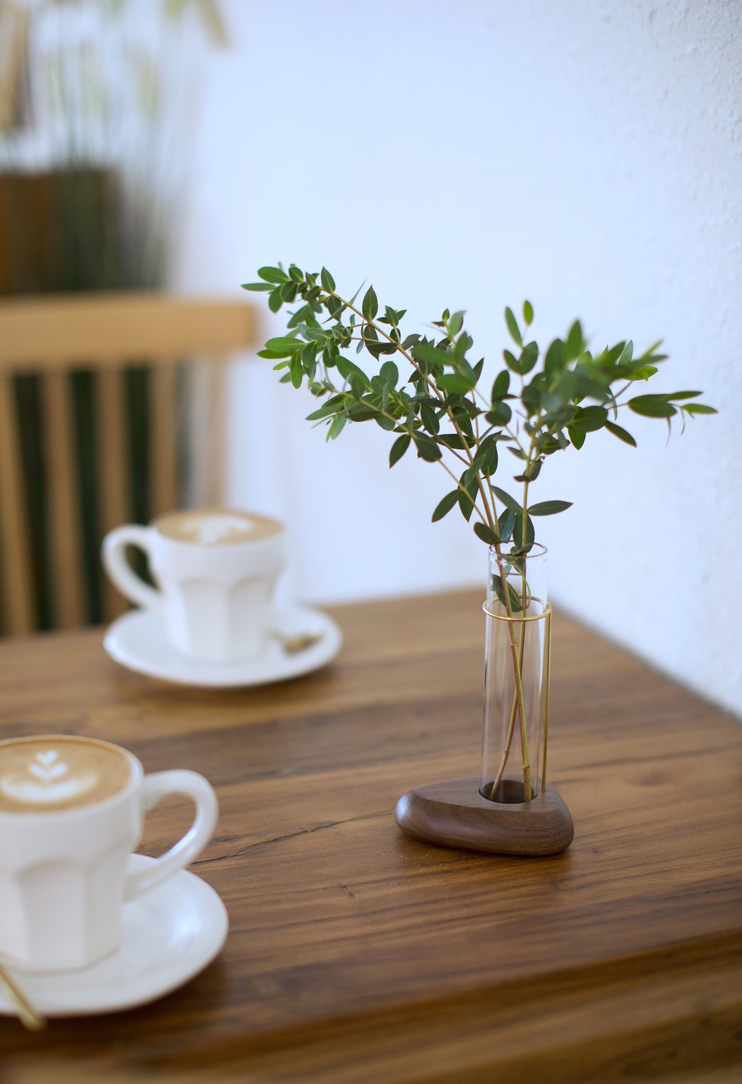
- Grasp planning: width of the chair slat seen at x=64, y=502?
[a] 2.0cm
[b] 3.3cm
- b
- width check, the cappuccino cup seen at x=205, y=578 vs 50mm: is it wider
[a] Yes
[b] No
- a
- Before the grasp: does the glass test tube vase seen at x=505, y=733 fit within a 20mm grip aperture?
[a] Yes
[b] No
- b
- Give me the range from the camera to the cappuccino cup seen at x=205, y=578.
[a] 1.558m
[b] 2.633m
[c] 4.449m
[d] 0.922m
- d
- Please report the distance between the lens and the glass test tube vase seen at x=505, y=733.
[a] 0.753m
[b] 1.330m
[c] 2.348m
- a
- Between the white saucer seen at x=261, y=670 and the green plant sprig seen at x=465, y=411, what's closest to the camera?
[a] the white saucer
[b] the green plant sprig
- b
